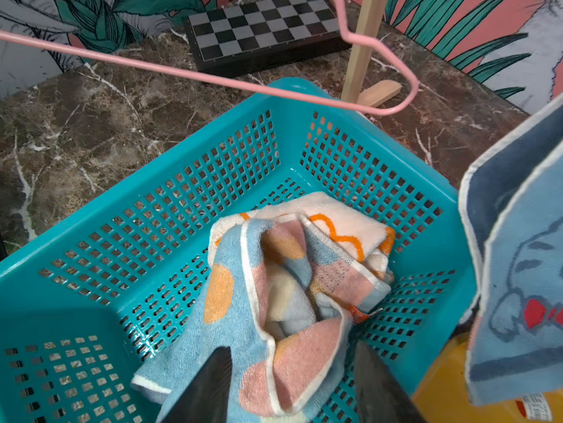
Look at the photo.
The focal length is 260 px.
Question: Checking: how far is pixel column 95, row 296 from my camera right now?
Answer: 266 millimeters

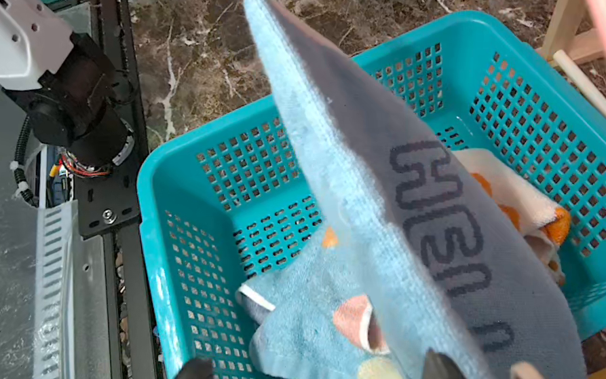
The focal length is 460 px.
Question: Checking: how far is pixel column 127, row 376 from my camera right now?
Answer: 428 millimeters

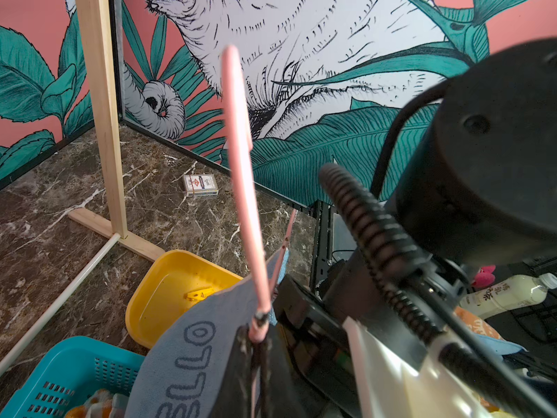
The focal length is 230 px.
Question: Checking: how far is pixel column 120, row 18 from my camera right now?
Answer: 554 millimeters

